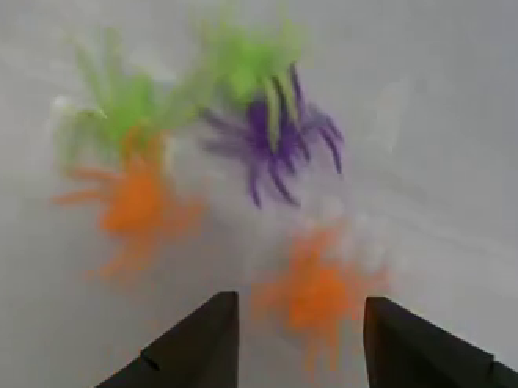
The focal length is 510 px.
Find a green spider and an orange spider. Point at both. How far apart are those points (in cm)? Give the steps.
Green spider: at (253, 55), depth ≈ 12.6 cm
Orange spider: at (319, 294), depth ≈ 12.8 cm
Gap across the image ≈ 6.2 cm
Depth gap = 12.8 − 12.6 = 0.2 cm
Total distance = √(gap across the image² + depth gap²) = √(6.2² + 0.2²) = 6.2 cm
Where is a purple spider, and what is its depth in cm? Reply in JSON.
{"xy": [242, 145], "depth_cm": 12.6}
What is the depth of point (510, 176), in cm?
13.6
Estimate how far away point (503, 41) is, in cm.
13.6
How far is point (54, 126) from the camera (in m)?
0.117
